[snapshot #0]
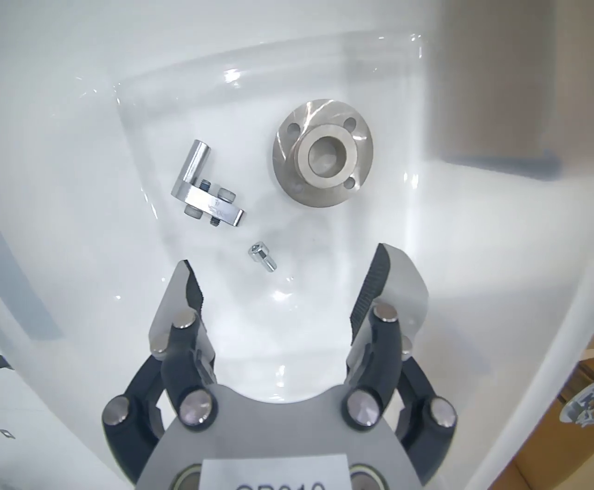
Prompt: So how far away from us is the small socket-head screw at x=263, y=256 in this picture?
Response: About 16.1 centimetres.

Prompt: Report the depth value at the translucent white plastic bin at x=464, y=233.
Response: About 15.7 centimetres.

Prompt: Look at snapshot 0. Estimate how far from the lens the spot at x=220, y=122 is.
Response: About 12.7 centimetres.

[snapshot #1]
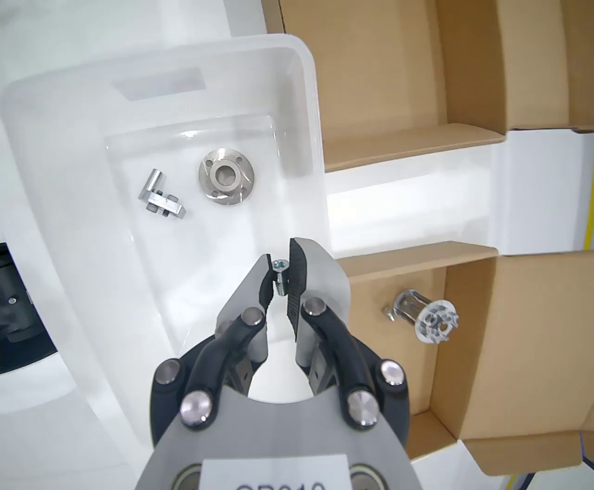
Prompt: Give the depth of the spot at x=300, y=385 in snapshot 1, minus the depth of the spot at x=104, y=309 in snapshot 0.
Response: 14.6 centimetres.

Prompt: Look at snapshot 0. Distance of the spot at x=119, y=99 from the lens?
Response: About 12.1 centimetres.

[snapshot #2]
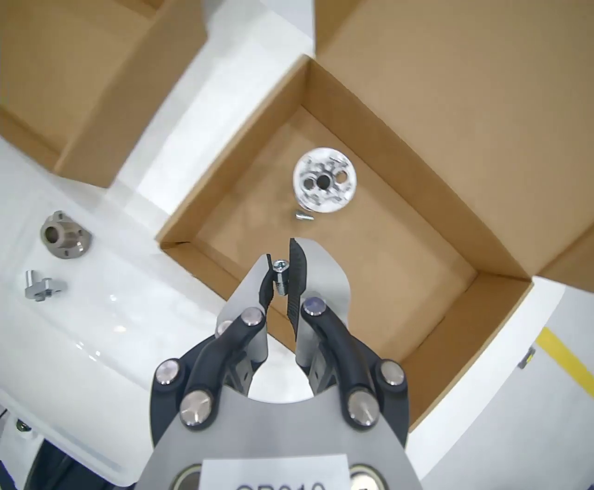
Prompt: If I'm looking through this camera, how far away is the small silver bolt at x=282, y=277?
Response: About 11.8 centimetres.

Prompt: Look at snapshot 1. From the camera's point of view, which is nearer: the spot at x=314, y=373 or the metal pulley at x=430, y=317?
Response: The spot at x=314, y=373.

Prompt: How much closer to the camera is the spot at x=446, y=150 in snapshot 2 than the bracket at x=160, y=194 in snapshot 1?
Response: 4.2 centimetres.

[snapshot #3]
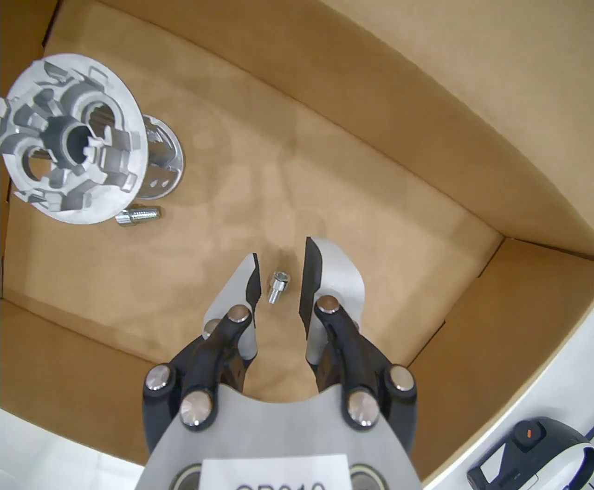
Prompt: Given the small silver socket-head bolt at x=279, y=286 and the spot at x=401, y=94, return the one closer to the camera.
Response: The spot at x=401, y=94.

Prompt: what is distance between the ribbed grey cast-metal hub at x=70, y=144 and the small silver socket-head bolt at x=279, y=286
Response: About 11.7 centimetres.

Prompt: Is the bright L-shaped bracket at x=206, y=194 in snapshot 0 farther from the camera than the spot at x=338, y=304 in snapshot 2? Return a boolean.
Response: True

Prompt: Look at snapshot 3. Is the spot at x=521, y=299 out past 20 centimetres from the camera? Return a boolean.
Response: False

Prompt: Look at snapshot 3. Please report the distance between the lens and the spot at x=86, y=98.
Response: About 6.7 centimetres.

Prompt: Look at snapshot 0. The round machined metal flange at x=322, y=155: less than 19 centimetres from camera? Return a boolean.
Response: True

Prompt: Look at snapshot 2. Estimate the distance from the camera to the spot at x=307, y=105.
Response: About 24.3 centimetres.

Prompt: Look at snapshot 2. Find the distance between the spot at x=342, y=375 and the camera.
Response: About 6.6 centimetres.

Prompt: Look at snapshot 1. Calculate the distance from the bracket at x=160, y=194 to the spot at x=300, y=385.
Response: About 31.6 centimetres.

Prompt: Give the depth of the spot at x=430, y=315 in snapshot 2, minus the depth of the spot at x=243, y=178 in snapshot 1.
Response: 4.0 centimetres.

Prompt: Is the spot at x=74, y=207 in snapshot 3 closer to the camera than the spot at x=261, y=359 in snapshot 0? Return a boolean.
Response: True

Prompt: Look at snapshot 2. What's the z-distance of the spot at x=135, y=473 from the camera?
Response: About 27.1 centimetres.

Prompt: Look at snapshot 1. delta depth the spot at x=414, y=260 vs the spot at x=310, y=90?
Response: About 9.2 centimetres.

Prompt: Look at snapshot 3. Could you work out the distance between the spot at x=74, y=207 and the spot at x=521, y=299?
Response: About 22.7 centimetres.

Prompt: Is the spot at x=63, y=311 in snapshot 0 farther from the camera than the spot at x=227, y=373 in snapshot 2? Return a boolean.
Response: True

